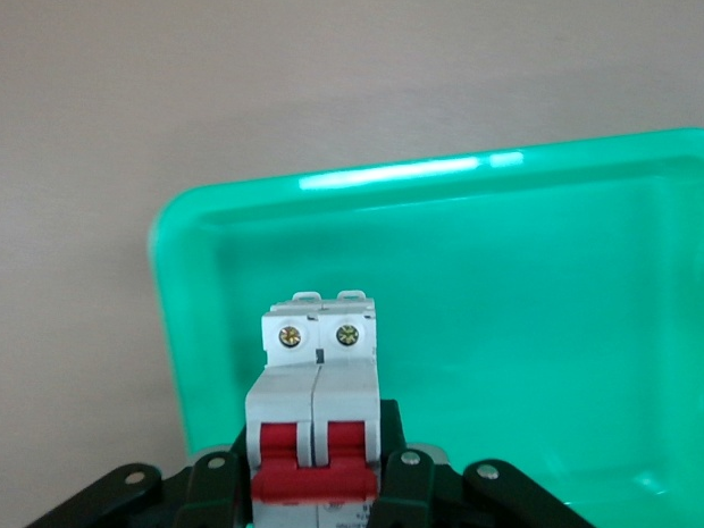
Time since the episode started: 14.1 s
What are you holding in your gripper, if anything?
A white circuit breaker
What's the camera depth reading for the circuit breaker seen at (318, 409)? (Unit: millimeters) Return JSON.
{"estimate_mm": 123}
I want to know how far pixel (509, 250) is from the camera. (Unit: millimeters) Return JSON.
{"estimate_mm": 269}
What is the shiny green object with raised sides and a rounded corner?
It is a green plastic tray or bin.
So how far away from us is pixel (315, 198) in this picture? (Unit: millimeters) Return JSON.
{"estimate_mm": 244}
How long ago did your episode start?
14.1 s ago
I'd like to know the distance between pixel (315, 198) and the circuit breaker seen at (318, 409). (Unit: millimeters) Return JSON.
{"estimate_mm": 144}
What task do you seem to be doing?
I seem to be moving a circuit breaker into or out of a green bin.
